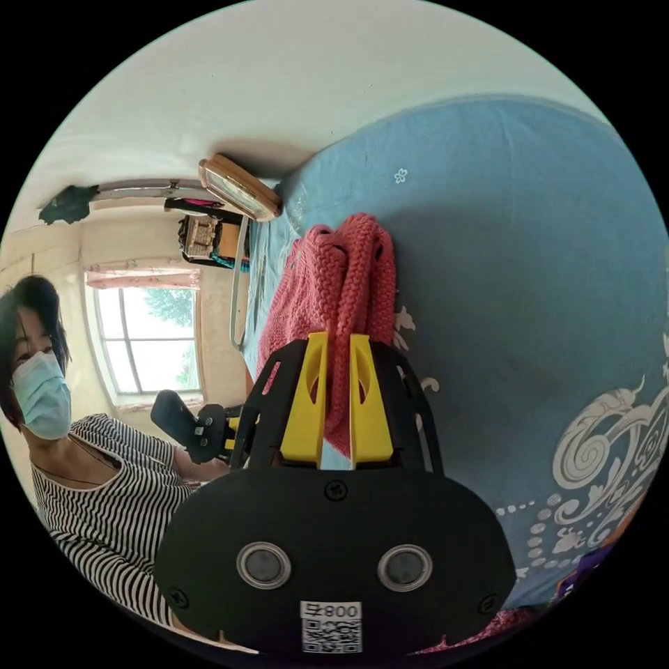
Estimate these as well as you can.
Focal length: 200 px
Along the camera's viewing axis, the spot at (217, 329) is 2949 millimeters out.
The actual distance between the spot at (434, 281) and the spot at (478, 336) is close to 72 millimeters.
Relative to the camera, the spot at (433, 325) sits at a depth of 190 millimeters.
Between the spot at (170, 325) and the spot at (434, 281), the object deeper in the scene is the spot at (170, 325).
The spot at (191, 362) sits 3176 millimeters from the camera.
